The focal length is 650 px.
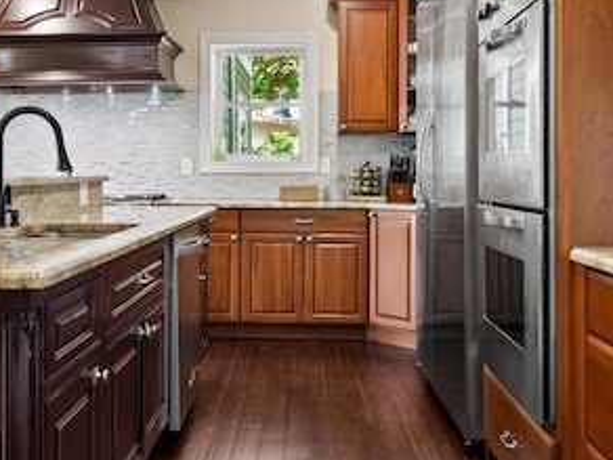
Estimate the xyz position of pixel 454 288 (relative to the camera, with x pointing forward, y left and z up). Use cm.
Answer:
(267, -59, -23)

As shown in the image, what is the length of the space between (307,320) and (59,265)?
9.84 feet

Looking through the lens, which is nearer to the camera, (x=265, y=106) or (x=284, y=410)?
(x=284, y=410)

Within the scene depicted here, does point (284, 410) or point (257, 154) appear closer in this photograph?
point (284, 410)

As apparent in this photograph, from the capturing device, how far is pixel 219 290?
4.24 m

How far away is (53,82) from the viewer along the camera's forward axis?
4.29 metres

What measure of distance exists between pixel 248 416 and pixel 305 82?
2.63 metres

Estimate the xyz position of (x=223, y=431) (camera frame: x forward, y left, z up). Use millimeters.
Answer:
(2760, 348, -830)

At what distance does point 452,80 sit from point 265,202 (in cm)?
188

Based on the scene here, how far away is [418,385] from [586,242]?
1.90 m

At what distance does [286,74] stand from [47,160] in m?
1.94

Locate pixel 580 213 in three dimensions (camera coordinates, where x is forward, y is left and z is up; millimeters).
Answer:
(1694, -693, 47)

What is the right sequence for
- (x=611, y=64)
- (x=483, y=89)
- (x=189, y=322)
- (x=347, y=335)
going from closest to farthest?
(x=611, y=64), (x=483, y=89), (x=189, y=322), (x=347, y=335)

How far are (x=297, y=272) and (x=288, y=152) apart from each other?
3.47 feet

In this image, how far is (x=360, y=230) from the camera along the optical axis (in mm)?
4198

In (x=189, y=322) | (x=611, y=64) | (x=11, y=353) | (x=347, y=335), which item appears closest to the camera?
(x=11, y=353)

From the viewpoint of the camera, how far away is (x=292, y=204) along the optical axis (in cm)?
418

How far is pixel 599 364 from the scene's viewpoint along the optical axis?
159 centimetres

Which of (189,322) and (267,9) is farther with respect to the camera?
(267,9)

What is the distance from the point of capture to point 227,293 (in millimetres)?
4242

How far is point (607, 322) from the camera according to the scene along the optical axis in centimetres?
154

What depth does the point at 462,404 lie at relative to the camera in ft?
8.53

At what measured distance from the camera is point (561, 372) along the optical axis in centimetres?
176
